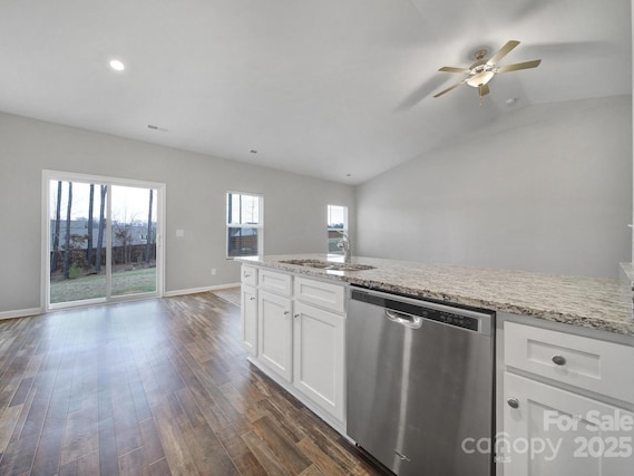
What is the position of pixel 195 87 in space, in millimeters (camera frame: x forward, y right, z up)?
(2983, -1466, 1797)

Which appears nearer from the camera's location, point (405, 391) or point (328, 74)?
point (405, 391)

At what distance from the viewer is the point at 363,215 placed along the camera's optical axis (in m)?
7.57

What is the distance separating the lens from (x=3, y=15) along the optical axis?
6.47 feet

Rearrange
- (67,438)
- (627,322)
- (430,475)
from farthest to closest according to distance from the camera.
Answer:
(67,438), (430,475), (627,322)

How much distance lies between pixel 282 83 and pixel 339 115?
1160mm

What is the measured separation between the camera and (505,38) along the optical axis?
2805mm

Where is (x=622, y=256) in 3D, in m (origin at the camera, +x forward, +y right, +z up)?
(4.10, 4.48, -0.28)

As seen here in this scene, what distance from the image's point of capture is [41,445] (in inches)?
49.5

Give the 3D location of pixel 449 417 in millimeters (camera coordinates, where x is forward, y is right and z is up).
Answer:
(990, 486, -666)

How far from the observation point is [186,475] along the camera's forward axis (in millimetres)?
1155

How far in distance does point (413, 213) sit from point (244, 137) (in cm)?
422

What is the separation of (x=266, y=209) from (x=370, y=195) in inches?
122

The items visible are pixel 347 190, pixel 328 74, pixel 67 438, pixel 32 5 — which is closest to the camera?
pixel 67 438

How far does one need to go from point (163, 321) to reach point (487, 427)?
11.0 ft

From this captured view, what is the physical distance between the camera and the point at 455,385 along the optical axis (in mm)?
976

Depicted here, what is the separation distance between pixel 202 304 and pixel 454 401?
12.3 ft

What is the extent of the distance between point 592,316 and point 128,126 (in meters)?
4.91

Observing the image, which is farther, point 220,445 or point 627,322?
point 220,445

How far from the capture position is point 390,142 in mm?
5223

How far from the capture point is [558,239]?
4.50 metres

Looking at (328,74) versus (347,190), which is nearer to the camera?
(328,74)

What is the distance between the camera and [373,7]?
7.59 ft
